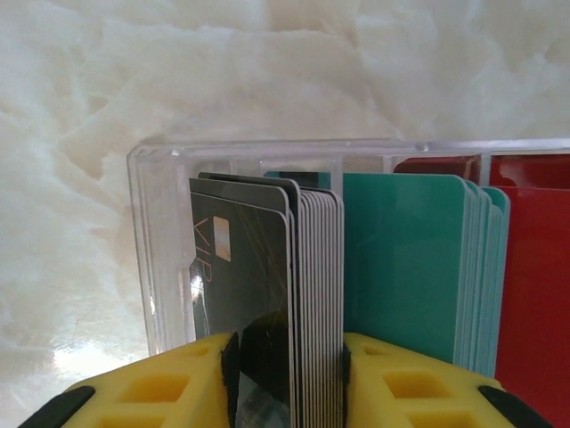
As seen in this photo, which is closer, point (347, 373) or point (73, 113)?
point (347, 373)

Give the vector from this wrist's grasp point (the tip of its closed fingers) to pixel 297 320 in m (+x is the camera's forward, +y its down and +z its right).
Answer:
(-0.021, -0.014, 0.002)

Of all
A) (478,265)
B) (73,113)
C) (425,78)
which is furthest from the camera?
(425,78)

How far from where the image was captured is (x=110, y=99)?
0.11m

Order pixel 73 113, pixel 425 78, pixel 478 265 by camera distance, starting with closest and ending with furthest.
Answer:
pixel 478 265 → pixel 73 113 → pixel 425 78

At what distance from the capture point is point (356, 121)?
5.06 inches

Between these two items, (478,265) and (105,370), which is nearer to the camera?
(478,265)

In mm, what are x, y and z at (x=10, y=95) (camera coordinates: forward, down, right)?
(102, -36, -81)

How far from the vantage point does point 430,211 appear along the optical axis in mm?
73

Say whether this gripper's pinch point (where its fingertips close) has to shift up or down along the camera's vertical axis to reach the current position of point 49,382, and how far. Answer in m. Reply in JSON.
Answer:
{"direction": "down", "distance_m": 0.021}

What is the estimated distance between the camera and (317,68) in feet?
0.40

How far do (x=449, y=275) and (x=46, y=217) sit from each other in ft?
0.38

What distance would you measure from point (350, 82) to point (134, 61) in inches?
2.85

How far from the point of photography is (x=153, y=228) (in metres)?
0.12

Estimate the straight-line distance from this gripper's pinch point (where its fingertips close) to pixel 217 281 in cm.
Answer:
2.7

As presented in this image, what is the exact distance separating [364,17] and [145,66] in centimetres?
7.7

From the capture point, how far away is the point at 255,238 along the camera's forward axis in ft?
0.26

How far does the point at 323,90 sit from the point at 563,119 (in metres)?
0.11

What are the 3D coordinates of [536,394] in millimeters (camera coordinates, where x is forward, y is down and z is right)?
(84, 43, 61)

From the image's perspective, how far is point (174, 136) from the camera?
11.5 centimetres

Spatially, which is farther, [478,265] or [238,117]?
[238,117]

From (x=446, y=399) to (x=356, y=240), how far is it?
38 millimetres

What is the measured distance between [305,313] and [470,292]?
0.114 feet

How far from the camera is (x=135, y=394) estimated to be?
0.07m

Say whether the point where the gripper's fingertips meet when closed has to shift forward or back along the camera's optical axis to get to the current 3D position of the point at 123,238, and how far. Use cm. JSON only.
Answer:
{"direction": "forward", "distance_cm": 2.3}

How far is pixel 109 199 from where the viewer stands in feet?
0.37

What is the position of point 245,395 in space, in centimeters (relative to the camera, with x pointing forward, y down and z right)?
(9.2, 4.7, -1.0)
